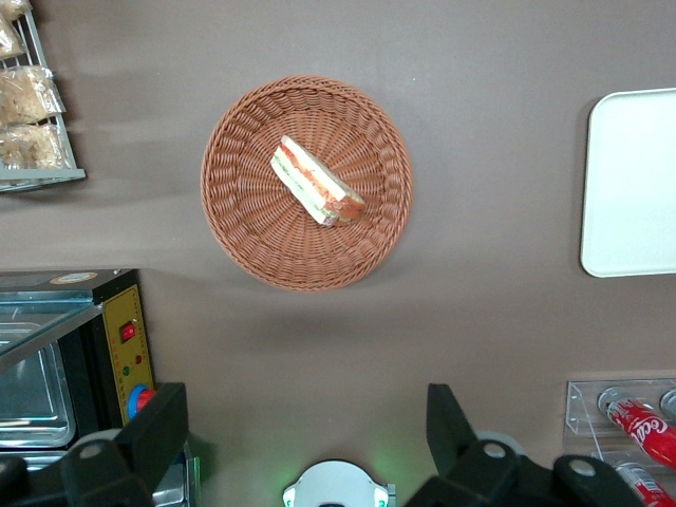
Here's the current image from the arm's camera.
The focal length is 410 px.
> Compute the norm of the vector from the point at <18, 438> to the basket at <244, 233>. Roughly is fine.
~449mm
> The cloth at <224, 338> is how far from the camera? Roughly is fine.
not visible
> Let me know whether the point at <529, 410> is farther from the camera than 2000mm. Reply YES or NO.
NO
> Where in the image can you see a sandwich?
<315, 183>
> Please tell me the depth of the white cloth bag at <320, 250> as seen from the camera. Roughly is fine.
not in view
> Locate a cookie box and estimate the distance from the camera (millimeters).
cookie box not found
